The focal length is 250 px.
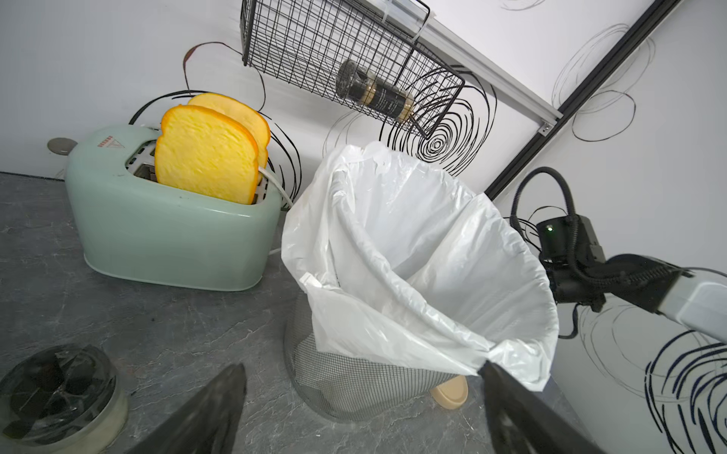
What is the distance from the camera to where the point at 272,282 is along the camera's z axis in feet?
1.496

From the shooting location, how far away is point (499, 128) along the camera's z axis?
67.1 cm

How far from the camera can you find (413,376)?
0.786 ft

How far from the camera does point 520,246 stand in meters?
0.321

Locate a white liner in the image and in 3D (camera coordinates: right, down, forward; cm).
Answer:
(413, 244), at (8.6, 2.3, 41.6)

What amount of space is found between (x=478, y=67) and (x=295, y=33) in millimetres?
350

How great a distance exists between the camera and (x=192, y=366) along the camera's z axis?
326 millimetres

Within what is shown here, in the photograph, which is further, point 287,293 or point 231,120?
point 287,293

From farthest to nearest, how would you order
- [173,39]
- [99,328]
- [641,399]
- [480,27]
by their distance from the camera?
[641,399] > [480,27] > [173,39] > [99,328]

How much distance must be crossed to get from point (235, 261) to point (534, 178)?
0.814 meters

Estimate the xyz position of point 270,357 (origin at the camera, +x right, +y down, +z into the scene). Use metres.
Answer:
(-0.133, 0.177, 0.374)

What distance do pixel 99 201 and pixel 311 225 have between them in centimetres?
24.0

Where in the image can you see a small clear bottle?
(59, 392)

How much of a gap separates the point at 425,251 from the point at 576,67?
607mm

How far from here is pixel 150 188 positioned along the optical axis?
0.908 feet

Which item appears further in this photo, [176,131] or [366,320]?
[176,131]

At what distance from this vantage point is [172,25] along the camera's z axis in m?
0.354

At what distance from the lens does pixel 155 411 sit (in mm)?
285

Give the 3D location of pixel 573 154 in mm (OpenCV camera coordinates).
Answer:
(564, -187, 672)
